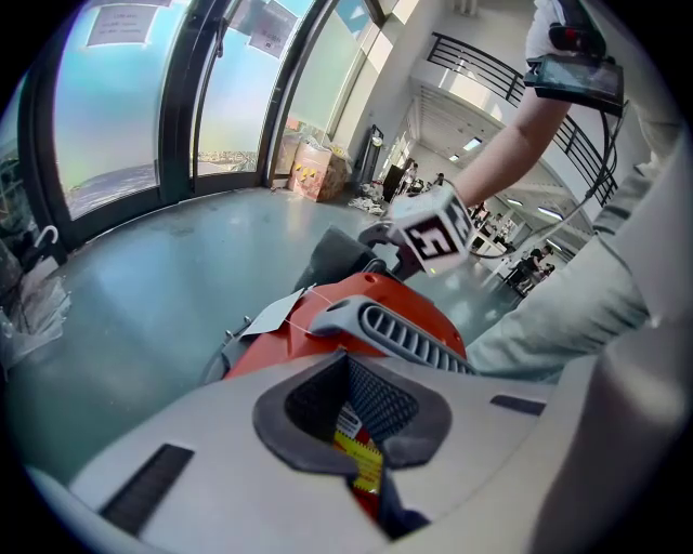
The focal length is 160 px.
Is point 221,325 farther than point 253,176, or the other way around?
point 253,176

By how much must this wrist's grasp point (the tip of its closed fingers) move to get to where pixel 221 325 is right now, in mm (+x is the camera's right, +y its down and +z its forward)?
(-435, 114, 373)

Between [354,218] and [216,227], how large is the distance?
1171mm

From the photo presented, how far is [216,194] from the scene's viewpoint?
1034 mm

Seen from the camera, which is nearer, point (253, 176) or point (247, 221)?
point (247, 221)

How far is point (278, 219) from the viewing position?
1.07 m

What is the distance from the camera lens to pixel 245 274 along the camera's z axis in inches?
26.03

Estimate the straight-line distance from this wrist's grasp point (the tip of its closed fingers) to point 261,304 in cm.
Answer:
59.0

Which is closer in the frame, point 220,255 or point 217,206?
point 220,255

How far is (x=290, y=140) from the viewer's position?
120.6cm

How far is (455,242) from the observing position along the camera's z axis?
16.5 centimetres

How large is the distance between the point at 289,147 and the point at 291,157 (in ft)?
0.31

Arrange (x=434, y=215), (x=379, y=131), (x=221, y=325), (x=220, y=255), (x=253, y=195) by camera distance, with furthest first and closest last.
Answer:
(x=379, y=131) > (x=253, y=195) > (x=220, y=255) > (x=221, y=325) > (x=434, y=215)

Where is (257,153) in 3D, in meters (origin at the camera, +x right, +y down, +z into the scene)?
(-0.760, -1.097, 1.135)

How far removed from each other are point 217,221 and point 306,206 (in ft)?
2.49

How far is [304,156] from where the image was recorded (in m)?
1.27

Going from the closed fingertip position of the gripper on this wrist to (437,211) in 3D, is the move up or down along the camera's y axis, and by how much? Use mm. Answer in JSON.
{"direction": "up", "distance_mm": 126}

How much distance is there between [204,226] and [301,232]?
1.979 feet

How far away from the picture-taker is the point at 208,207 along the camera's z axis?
0.89 meters

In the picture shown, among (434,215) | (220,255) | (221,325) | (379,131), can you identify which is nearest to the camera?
(434,215)

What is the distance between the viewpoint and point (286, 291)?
0.68m

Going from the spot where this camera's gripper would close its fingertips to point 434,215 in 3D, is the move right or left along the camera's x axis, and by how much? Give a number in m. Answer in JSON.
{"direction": "right", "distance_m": 0.095}

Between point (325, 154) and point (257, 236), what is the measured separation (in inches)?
38.04

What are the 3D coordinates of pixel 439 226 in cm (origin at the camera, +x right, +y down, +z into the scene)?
(11.0, -5.9, 16.8)

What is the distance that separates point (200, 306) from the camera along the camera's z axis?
489 millimetres

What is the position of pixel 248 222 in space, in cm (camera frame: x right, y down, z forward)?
(-60.1, -34.9, 92.2)

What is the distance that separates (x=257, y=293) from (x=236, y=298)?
0.274 feet
